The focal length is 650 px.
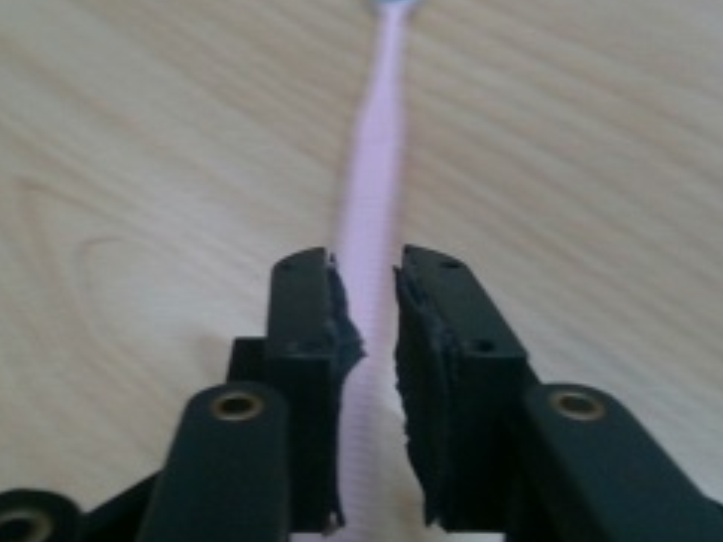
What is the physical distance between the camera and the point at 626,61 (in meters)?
0.18

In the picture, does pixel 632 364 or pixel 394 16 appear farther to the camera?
pixel 394 16

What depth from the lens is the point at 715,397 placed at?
5.38 inches

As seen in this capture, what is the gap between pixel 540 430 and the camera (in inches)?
2.68

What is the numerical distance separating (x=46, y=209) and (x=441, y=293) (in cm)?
12.3

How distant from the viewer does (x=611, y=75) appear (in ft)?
0.59

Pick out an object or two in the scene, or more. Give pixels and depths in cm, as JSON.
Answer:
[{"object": "pink handle", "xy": [364, 251], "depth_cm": 15.6}]

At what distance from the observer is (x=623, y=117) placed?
0.17m

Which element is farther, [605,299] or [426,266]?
[605,299]

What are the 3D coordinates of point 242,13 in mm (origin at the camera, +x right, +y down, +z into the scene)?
(-38, -81, 201)

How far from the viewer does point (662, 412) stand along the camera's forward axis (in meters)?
0.14

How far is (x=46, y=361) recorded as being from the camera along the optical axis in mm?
143

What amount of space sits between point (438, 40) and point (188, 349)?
0.379ft

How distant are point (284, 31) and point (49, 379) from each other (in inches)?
4.78

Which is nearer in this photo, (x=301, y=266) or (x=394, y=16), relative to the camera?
(x=301, y=266)

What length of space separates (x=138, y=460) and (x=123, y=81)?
0.374ft

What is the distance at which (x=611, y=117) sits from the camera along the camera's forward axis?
0.17m

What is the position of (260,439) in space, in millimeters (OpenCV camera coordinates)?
(-10, 17, 64)
